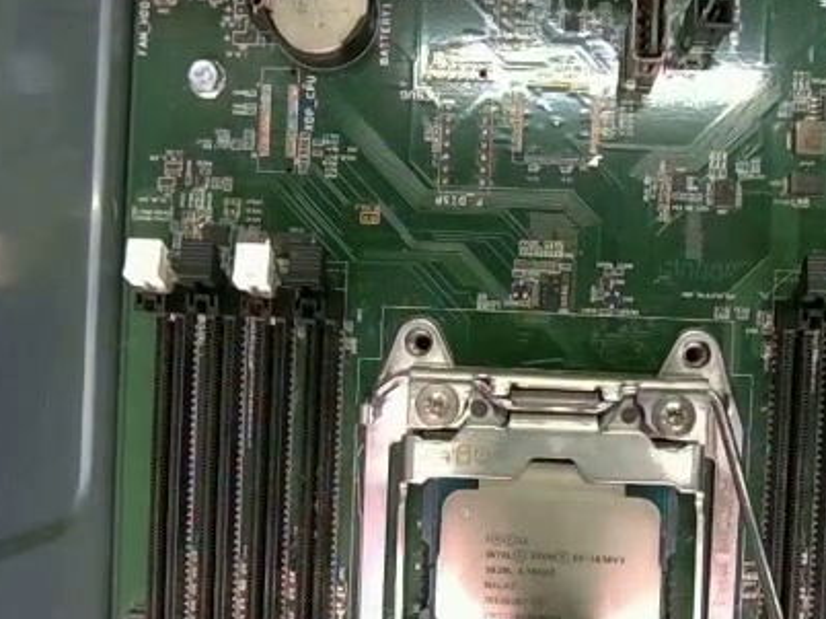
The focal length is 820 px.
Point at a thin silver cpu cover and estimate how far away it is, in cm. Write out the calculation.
Location: (549, 564)
Edge pixels: (438, 572), (660, 580)
Size in the image = √((660 − 438)² + (580 − 572)²) = 222 px
Physical size ≈ 4.3 cm
Distance from the camera = focal length × physical size ÷ size in the image = 820 × 4.3 ÷ 222 = 15.9 cm
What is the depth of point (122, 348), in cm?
16.6
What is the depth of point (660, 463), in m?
0.158
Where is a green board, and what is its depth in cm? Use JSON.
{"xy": [473, 173], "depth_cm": 16.5}
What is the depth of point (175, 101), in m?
0.167
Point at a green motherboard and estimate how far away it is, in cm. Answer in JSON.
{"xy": [514, 188], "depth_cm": 16.5}
